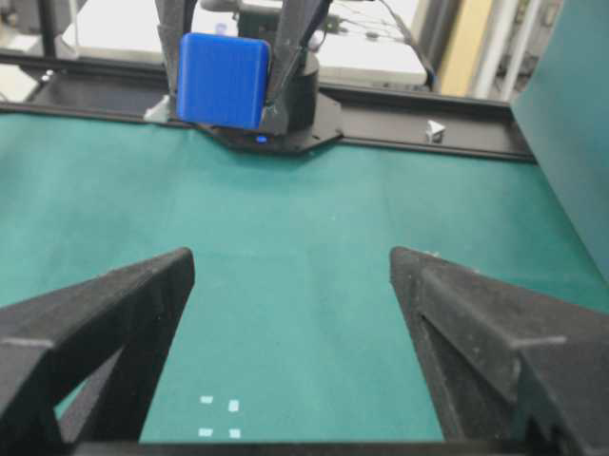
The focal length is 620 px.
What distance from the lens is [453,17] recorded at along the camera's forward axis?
6.587ft

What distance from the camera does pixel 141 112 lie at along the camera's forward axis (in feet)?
2.558

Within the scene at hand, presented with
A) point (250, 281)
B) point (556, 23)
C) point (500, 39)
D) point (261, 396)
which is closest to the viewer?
point (261, 396)

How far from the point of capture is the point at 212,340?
1.616ft

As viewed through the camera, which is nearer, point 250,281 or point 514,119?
point 250,281

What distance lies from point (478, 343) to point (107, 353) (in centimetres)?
6.3

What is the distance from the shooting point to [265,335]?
505mm

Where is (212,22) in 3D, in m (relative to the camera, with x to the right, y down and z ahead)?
(-0.158, -0.390, 1.118)

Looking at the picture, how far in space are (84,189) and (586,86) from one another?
57.0 cm

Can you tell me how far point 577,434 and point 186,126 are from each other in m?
0.714

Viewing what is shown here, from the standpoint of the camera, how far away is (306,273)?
1.893ft

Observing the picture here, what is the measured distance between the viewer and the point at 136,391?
0.409 ft

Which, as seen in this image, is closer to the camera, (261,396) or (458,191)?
(261,396)

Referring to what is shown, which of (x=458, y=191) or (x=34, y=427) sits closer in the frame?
(x=34, y=427)

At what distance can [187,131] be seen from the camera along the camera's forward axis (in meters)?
0.751

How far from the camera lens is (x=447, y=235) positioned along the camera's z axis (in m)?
0.655

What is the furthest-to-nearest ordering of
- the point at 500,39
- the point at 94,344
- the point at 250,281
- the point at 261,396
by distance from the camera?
the point at 500,39, the point at 250,281, the point at 261,396, the point at 94,344

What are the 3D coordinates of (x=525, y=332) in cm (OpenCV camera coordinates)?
(3.5, 1.4, 9.5)

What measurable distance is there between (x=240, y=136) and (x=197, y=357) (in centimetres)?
33.2

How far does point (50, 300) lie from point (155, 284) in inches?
0.99

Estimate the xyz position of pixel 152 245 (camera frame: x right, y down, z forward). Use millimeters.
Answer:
(-137, 7, 574)

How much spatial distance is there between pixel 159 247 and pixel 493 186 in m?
0.409

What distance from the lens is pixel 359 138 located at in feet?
2.546
